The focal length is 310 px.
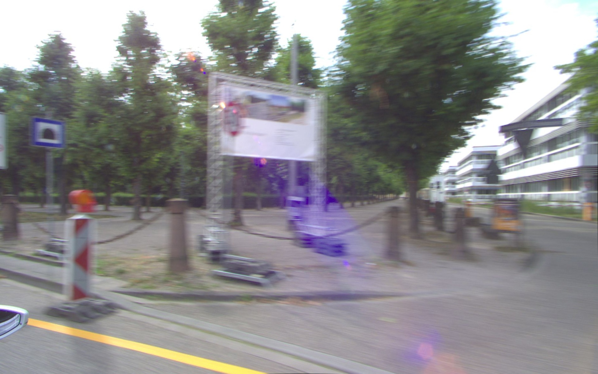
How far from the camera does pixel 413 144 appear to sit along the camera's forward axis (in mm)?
8774

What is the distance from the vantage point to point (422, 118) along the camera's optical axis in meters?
8.29

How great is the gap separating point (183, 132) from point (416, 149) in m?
13.1

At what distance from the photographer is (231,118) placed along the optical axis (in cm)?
515

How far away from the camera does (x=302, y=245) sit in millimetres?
7957

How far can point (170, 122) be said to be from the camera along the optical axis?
50.0ft

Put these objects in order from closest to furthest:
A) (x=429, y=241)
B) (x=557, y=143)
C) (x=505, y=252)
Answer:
(x=505, y=252) < (x=429, y=241) < (x=557, y=143)

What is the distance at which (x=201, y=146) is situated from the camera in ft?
66.9

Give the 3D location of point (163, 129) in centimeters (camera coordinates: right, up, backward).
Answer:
(-687, 308, -1553)

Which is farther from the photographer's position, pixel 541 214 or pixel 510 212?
pixel 541 214

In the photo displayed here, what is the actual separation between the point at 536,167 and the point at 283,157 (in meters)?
36.3

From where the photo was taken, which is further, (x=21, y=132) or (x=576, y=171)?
(x=576, y=171)

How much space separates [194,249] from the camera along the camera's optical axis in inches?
292

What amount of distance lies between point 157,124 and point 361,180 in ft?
82.2

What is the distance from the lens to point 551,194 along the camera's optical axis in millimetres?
29107

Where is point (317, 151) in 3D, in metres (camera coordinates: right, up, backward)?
(0.45, 0.99, -7.60)

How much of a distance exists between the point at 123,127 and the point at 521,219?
51.4 ft

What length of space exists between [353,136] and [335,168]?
14.2 meters

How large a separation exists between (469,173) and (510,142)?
3118cm

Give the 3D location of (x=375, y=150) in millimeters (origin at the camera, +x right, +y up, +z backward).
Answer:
(2512, 1358, -10119)

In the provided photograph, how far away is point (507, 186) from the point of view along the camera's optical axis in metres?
45.0

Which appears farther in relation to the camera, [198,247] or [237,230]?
[237,230]

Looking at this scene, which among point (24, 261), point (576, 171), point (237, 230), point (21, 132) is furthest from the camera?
point (576, 171)
